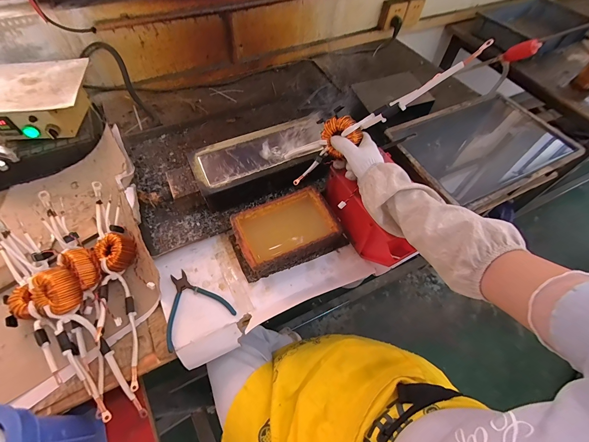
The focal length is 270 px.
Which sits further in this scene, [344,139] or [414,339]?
[414,339]

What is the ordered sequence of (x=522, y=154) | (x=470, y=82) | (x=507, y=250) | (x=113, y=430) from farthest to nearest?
(x=470, y=82), (x=522, y=154), (x=113, y=430), (x=507, y=250)

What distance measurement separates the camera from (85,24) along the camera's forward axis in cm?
70.5

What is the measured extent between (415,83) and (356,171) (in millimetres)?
481

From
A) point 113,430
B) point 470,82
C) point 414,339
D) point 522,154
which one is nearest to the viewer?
point 113,430

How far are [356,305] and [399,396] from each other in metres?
0.883

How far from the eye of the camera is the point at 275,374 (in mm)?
483

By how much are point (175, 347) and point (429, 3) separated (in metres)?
1.743

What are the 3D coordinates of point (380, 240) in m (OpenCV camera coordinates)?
(0.159, 0.036, 0.508)

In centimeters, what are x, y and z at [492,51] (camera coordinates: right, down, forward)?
(80.1, -68.7, 110.3)

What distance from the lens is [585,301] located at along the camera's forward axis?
232 mm

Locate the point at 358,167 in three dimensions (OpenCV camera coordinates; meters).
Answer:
(0.118, -0.099, 0.504)

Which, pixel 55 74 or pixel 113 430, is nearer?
pixel 113 430

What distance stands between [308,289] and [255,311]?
0.111 m

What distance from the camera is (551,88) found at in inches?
38.36

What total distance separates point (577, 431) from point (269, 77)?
1.049 m

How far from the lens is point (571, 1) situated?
1.166 meters

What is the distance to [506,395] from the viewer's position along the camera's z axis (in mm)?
965

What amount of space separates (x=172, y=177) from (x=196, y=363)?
38.1cm

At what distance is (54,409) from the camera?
0.457 meters

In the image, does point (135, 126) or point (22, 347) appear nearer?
point (22, 347)

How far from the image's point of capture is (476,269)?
33.8cm

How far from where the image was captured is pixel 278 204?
1.928ft
